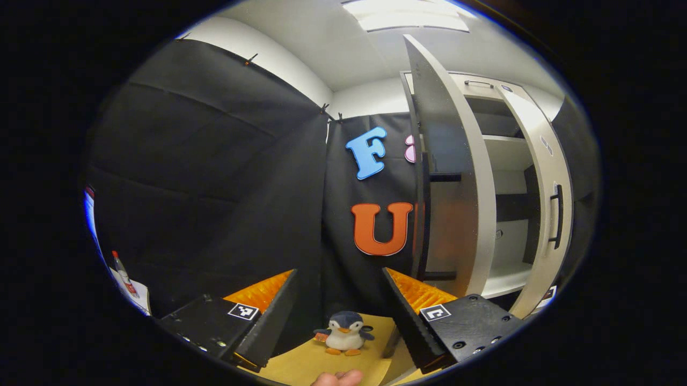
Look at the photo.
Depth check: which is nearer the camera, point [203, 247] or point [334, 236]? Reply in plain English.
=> That's point [203, 247].
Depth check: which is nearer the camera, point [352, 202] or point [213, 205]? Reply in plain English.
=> That's point [213, 205].
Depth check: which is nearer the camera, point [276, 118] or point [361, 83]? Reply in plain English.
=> That's point [276, 118].
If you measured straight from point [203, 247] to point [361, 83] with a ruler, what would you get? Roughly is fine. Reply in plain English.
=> That's roughly 205 centimetres.
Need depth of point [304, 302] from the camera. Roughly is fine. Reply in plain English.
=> I'd say 69 centimetres.
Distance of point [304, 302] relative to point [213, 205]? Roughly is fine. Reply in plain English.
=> ~66 centimetres
